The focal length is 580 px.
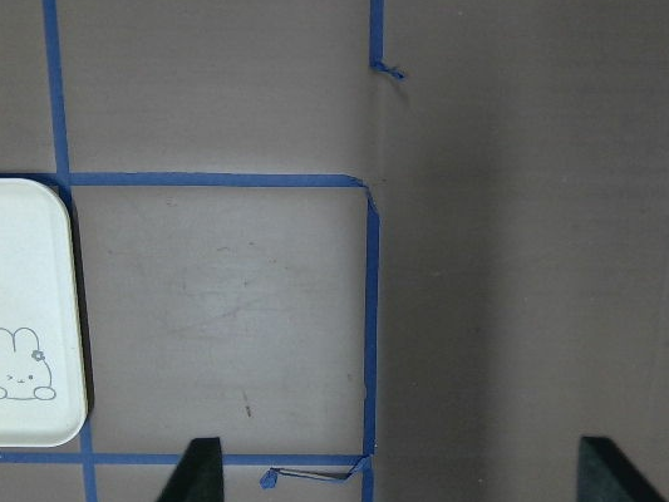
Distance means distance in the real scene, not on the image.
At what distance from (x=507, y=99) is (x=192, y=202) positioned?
0.837 ft

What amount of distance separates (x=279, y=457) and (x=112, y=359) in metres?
0.162

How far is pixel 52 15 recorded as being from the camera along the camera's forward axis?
434mm

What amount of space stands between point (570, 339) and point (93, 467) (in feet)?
1.373

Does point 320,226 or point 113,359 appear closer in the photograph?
point 320,226

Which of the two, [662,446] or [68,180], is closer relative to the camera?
[68,180]

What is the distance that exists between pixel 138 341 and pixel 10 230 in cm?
13.2

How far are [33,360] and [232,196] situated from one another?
0.713 ft

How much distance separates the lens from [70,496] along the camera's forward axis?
0.520 meters

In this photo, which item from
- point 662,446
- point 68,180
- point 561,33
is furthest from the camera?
point 662,446

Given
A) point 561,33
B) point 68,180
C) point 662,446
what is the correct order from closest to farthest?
point 561,33 → point 68,180 → point 662,446

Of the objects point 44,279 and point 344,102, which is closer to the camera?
point 344,102

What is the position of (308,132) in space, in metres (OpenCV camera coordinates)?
(-0.020, -0.091, 0.445)

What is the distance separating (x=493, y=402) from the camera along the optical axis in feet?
1.598

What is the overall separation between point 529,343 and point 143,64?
373 mm

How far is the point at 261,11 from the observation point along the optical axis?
42.7cm

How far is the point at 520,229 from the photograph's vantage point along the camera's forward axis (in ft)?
1.492

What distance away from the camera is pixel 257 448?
0.504 m

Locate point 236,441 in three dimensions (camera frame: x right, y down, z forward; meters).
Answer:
(-0.083, 0.162, 0.503)

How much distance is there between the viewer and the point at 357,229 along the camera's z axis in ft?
1.509

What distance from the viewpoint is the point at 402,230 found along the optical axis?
0.459 metres

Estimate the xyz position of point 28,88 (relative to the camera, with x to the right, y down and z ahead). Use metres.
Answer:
(-0.230, -0.123, 0.446)

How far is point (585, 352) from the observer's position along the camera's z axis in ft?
1.557
